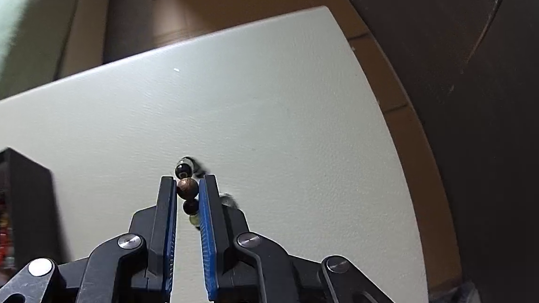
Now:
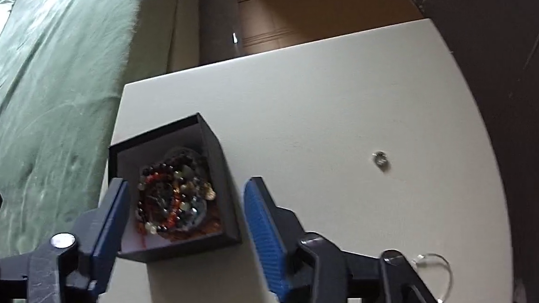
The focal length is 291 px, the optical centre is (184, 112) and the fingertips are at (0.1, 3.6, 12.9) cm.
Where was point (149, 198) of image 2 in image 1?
out of view
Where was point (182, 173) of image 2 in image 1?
[5, 207]
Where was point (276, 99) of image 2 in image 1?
[108, 118]
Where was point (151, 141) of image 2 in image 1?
out of view
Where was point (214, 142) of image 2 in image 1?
[30, 176]
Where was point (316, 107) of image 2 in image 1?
[148, 127]
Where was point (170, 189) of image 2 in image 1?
out of view
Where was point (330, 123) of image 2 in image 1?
[161, 147]
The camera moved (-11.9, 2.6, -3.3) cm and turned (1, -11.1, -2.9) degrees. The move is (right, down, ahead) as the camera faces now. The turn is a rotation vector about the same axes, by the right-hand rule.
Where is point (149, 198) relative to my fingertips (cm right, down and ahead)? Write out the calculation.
Same point in image 1: out of view, so can't triangulate
Estimated depth ≈ 27.7 cm
Right of the camera ≈ -3.5 cm
Down from the camera ≈ 8.5 cm
From the fingertips = (right, down, depth) - fingertips = (-3.5, 8.5, 27.7) - (0.1, 3.6, 12.9) = (-3.6, 4.9, 14.8) cm
Between the fingers? no
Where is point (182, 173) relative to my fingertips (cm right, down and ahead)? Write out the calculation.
Same point in image 1: (5, 207)
Lens distortion: too large to triangulate
Estimated depth ≈ 27.2 cm
Right of the camera = (x - centre x) · depth / focal length = (182 - 184) · 27.2 / 291 = -0.2 cm
Down from the camera = (y - centre y) · depth / focal length = (173 - 112) · 27.2 / 291 = 5.7 cm
From the fingertips = (right, down, depth) - fingertips = (-0.2, 5.7, 27.2) - (0.1, 3.6, 12.9) = (-0.3, 2.1, 14.3) cm
Between the fingers? no
